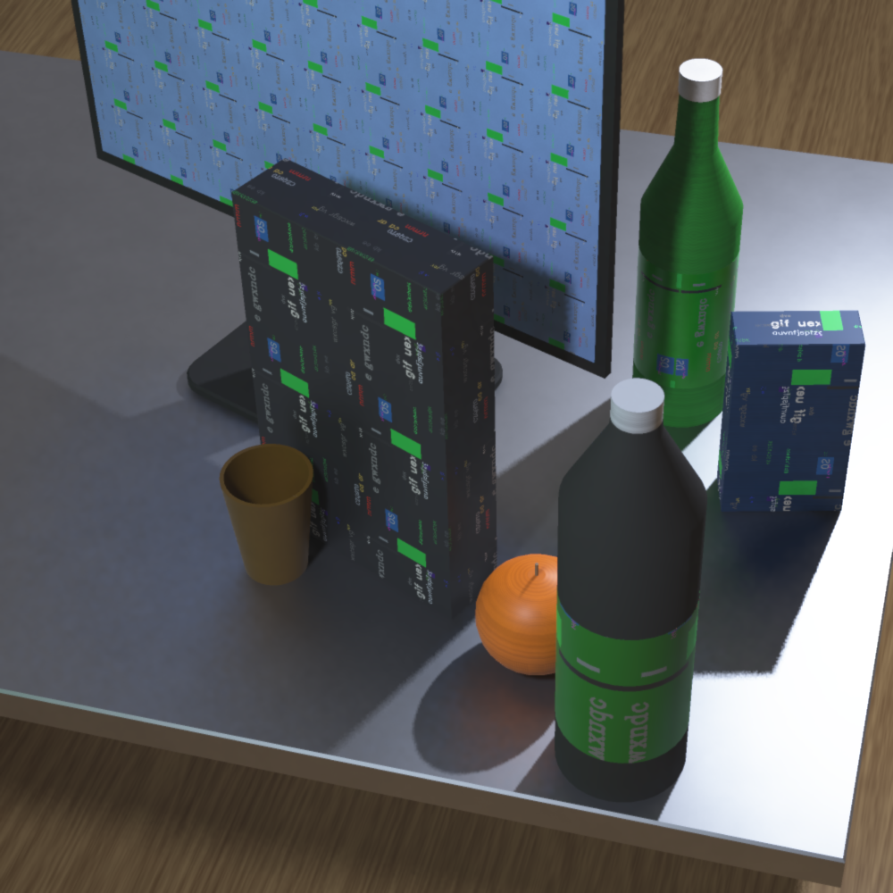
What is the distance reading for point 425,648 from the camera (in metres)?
1.423

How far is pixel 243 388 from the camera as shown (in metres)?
1.626

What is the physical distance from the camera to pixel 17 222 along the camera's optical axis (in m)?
1.824

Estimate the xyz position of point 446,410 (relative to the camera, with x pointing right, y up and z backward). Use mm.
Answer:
(0, 24, -1314)

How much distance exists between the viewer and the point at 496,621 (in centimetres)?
136.1

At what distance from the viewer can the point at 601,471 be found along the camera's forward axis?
1161 millimetres

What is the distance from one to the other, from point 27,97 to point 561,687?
98.4 centimetres

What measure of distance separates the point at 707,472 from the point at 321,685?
14.04 inches

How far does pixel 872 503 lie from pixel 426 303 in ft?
1.451

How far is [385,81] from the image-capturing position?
141.4 centimetres

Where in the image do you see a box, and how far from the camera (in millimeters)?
(376, 377), 1343 millimeters

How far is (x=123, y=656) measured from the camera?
1.424 m

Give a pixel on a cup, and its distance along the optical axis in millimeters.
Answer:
[275, 525], 1423 millimeters

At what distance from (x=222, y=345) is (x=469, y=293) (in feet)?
1.448

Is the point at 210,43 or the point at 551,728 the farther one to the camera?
the point at 210,43

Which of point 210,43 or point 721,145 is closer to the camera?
point 210,43

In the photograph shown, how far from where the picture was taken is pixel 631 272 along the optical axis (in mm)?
1744

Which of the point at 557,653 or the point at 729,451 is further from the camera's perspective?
the point at 729,451

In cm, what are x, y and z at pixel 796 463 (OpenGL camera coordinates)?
(25.7, -1.2, -148.4)
